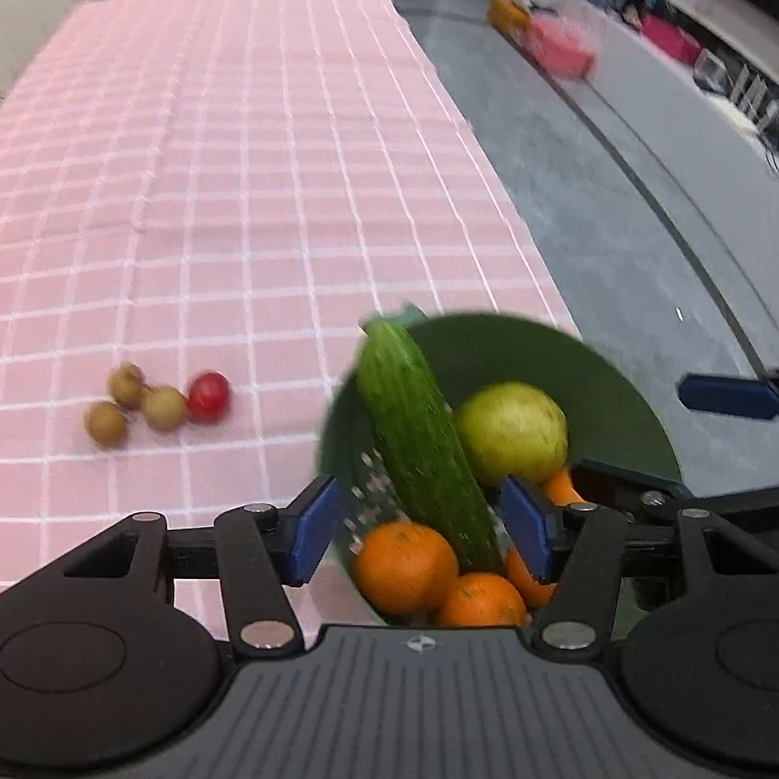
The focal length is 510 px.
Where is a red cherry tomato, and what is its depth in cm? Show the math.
Pixel: (208, 397)
Endpoints: (209, 370), (209, 425)
Apparent size = 425 − 370 = 55 px
Physical size ≈ 3.2 cm
Distance = focal length × physical size ÷ apparent size = 510 × 3.2 ÷ 55 = 29.7 cm
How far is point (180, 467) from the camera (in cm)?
26.9
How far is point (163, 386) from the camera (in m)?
0.274
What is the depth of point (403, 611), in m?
0.211
